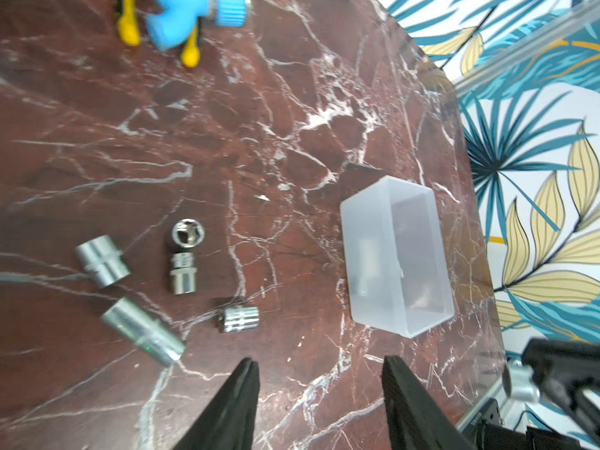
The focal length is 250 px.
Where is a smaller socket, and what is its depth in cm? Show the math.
Pixel: (184, 270)
Edge pixels: (181, 253), (186, 293)
Apparent span = √((186 − 181)² + (293 − 253)²) = 40 px
Real span ≈ 2.5 cm
Distance from the camera = focal length × real span ÷ apparent span = 250 × 2.5 ÷ 40 = 15.6 cm
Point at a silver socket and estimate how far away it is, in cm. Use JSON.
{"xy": [99, 255], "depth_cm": 14.0}
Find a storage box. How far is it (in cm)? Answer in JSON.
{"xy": [399, 286], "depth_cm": 23.0}
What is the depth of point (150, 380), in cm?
15.7
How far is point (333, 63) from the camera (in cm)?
34.8
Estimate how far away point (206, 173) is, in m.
0.203
